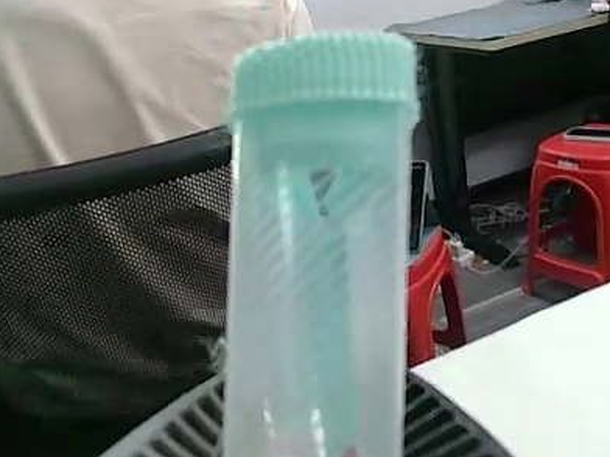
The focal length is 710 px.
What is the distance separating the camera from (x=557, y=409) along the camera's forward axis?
389 mm

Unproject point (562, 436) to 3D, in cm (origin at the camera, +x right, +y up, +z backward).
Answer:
(13.4, -10.8, -37.1)

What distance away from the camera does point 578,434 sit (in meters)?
0.371

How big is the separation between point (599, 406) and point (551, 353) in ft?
0.166

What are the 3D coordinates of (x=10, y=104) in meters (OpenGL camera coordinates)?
(-0.256, 0.107, -0.616)

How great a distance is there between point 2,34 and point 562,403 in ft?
1.702

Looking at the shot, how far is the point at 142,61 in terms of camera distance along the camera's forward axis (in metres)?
0.636

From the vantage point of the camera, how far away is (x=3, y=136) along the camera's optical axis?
628mm

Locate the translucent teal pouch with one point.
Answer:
(322, 249)

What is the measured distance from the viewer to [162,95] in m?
0.648

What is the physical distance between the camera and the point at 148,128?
64.5 cm

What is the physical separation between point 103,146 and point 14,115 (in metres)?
0.078

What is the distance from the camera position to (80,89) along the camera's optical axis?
0.625 meters

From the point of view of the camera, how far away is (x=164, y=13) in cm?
64.0

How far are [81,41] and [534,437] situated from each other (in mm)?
481
